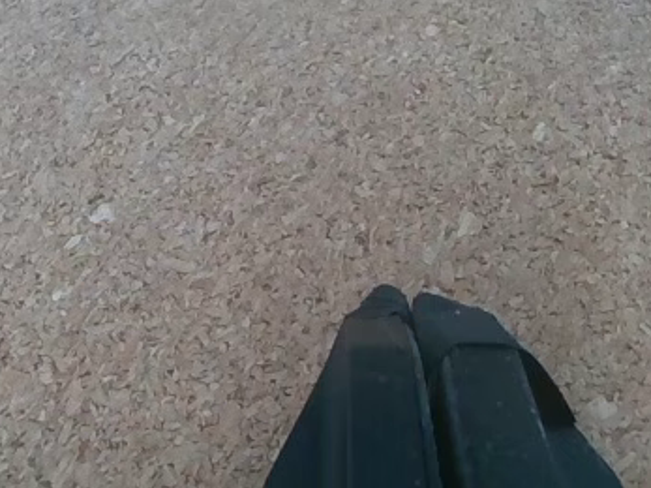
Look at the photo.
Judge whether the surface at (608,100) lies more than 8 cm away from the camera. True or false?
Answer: True
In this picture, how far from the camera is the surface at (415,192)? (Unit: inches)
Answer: 4.9 in
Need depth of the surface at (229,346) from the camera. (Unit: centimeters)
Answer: 10.8 cm
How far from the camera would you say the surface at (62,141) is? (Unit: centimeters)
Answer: 14.1 cm
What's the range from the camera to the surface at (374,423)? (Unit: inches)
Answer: 2.7 in
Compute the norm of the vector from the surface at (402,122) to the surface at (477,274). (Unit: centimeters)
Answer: 3.6 cm
